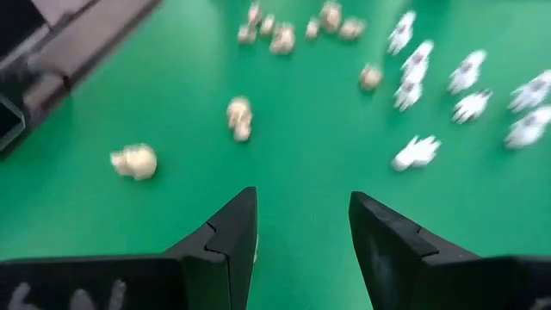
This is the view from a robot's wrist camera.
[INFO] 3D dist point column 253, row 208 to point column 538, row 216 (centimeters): 21.8
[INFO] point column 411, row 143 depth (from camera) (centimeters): 22.6
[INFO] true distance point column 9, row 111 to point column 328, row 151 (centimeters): 25.5
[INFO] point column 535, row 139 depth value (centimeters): 23.4
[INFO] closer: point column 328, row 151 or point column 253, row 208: point column 253, row 208
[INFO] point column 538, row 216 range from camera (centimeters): 19.5
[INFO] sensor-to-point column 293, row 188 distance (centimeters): 20.6
